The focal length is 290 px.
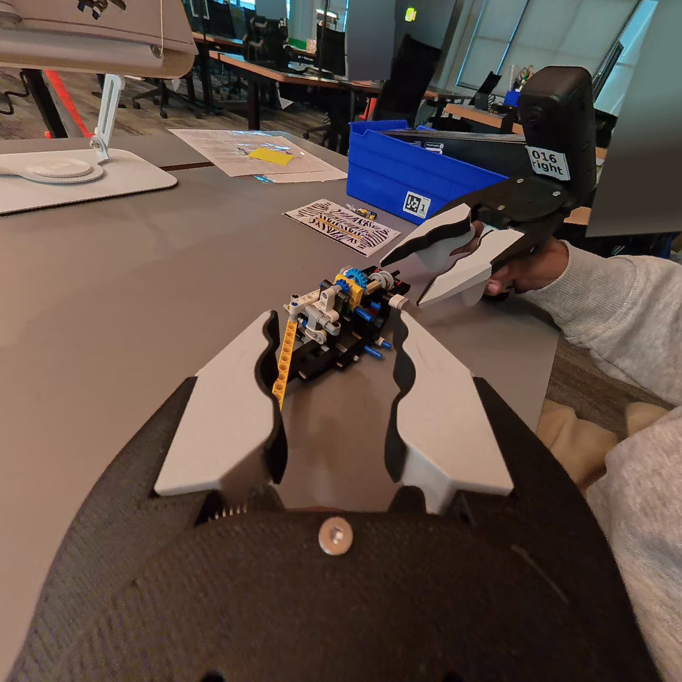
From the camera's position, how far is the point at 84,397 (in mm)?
178

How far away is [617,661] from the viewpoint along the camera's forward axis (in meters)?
0.041

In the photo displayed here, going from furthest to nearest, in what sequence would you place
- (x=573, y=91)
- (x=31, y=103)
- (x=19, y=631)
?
1. (x=31, y=103)
2. (x=573, y=91)
3. (x=19, y=631)

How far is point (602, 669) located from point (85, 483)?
20.2 centimetres

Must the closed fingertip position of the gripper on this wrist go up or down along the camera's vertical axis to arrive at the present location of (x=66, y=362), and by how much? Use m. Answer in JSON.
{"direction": "down", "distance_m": 0.029}

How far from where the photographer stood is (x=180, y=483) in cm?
6.2

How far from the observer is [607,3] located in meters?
4.293

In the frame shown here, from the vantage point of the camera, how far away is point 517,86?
6.317 ft

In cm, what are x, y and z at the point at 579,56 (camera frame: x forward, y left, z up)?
(467.5, -389.1, 465.2)

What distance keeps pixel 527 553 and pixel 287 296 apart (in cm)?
26.1

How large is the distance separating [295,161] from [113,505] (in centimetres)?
67.2

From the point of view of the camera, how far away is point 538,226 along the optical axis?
239mm

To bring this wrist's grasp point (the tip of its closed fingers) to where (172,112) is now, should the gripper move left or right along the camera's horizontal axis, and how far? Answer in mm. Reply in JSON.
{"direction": "left", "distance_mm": 1975}

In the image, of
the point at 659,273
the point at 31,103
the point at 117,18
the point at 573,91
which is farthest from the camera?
the point at 31,103

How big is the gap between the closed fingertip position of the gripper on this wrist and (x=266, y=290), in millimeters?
155

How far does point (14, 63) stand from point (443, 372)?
0.423 metres

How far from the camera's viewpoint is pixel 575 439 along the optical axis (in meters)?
0.247

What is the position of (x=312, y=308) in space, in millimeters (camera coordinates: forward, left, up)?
(215, 22, 24)

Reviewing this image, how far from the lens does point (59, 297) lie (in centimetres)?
23.0

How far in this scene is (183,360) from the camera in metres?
0.210

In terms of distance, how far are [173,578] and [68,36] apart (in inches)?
17.07

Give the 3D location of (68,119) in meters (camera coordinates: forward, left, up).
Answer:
(1.460, 1.389, 1.132)

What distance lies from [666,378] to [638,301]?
0.243 ft

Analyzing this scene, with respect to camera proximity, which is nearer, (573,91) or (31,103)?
(573,91)

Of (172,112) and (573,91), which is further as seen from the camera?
(172,112)

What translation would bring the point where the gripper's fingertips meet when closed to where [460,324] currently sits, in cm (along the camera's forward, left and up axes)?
(15.0, -12.6, 0.3)
